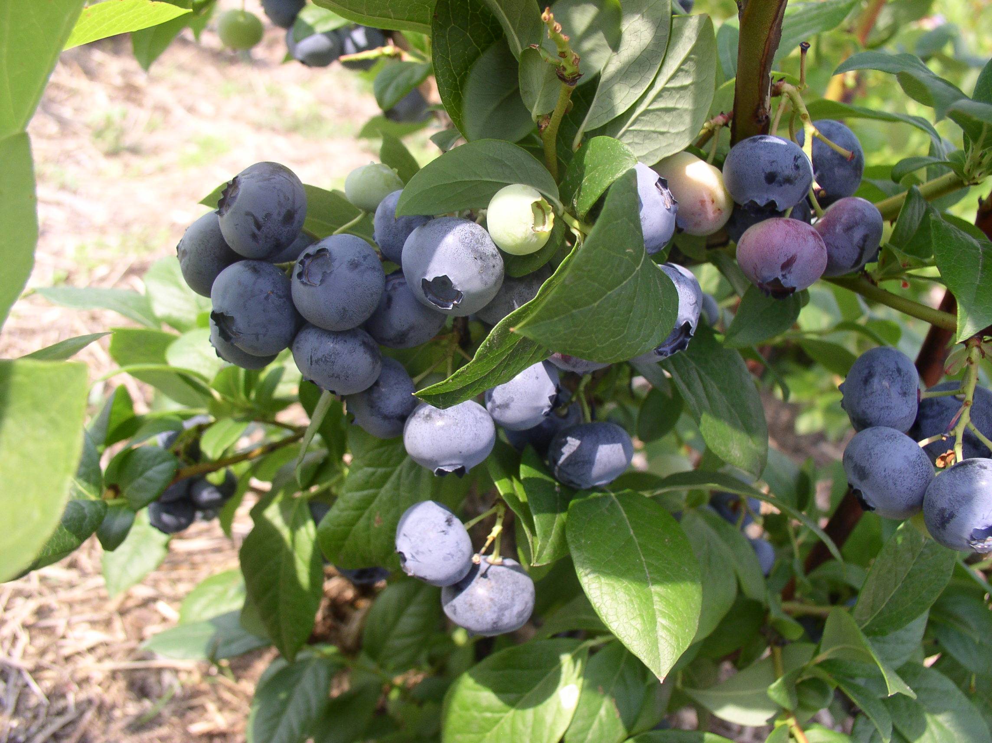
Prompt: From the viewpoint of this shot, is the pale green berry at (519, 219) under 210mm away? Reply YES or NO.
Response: YES

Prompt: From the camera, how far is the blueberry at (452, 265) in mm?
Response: 150

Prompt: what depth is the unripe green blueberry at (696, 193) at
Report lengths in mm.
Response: 171

